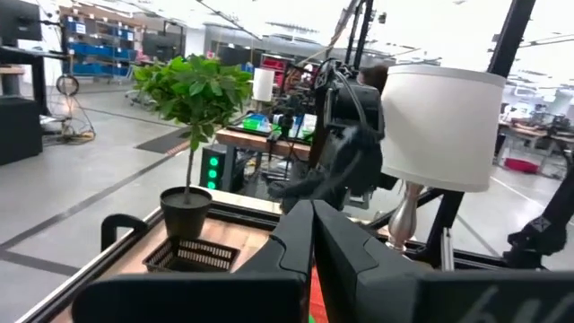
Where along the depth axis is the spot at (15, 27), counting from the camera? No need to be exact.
3.2 metres

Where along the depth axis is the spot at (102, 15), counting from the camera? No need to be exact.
5.0 metres

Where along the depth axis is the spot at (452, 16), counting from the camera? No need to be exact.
4.1 metres

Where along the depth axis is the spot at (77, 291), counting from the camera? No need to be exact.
0.5 metres

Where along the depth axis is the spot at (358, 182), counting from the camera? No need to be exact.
0.4 metres

